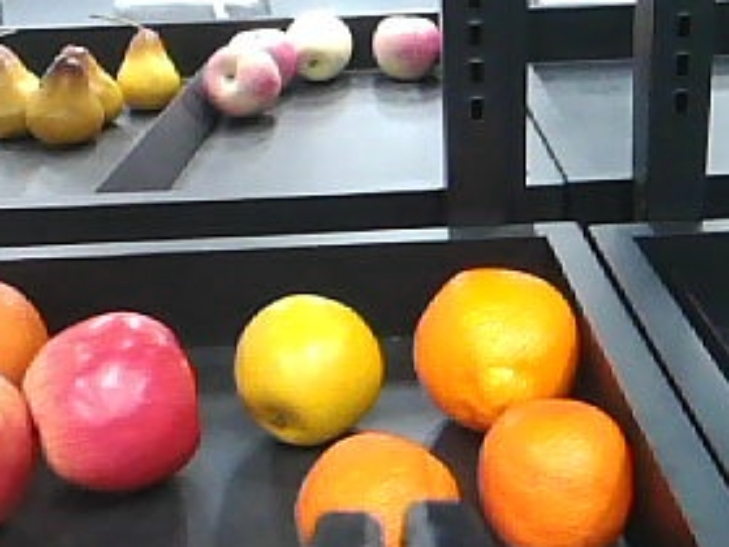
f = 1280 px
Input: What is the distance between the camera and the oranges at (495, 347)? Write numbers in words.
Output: Sixty-nine centimetres.
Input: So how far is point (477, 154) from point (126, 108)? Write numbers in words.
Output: Seventy-one centimetres.
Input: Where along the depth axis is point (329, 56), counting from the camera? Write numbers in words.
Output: One hundred fifty-three centimetres.
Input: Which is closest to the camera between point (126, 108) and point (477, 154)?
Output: Point (477, 154).
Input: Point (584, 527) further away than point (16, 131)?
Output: No.
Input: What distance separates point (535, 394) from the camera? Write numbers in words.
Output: Sixty-nine centimetres.
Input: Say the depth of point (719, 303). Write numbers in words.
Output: Eighty-five centimetres.
